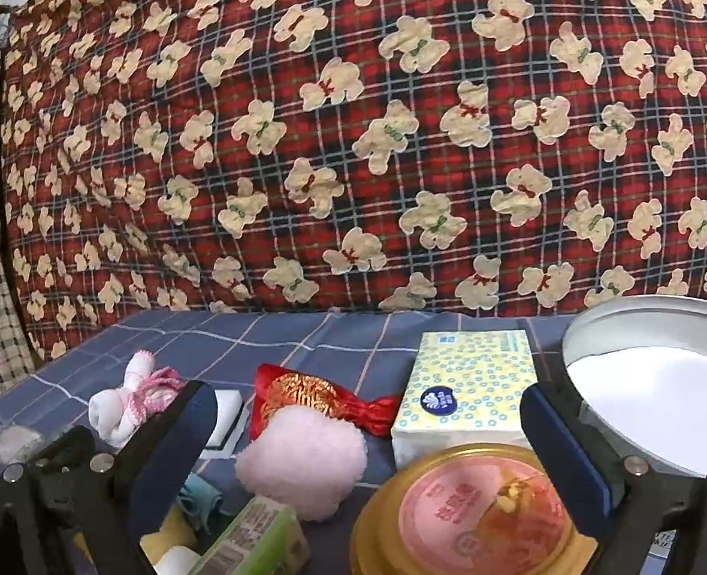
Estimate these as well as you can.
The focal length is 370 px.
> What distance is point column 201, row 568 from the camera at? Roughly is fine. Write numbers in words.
Eleven centimetres.
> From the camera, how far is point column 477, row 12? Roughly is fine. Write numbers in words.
Thirty-one centimetres.
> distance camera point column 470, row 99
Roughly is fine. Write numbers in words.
Thirty-five centimetres.
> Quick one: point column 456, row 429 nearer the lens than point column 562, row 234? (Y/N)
Y.
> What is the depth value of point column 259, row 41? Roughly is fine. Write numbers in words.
Thirty-eight centimetres.
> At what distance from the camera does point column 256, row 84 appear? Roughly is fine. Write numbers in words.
Thirty-nine centimetres.
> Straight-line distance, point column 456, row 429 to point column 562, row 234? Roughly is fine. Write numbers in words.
Thirty-two centimetres.
